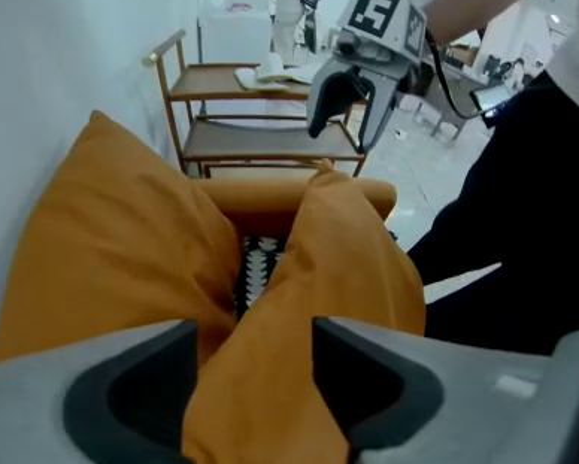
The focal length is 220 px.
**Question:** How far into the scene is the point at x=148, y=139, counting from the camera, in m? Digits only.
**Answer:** 0.589

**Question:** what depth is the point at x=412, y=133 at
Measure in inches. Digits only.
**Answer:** 91.4

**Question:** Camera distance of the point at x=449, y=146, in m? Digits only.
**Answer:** 2.326

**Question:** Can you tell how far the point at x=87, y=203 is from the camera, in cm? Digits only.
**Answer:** 17.5

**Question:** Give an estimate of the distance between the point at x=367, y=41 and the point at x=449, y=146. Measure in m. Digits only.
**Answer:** 2.892

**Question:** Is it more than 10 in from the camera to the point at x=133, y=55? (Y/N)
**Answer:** Y

